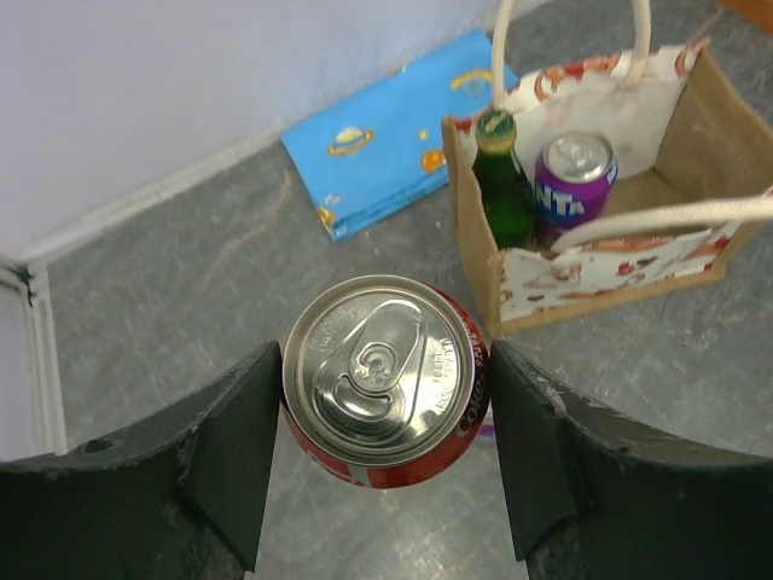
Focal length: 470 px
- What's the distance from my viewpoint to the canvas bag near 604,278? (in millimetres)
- The depth is 357 millimetres.
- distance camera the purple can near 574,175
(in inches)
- I'd say 14.7 inches.
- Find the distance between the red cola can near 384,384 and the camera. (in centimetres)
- The red cola can near 384,384 sits about 12.8 centimetres away.
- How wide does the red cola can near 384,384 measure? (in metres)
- I'd estimate 0.058 metres.
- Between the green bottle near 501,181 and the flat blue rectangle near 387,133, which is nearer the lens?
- The green bottle is nearer.
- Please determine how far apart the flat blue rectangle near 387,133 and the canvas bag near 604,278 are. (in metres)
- Around 0.319 metres.
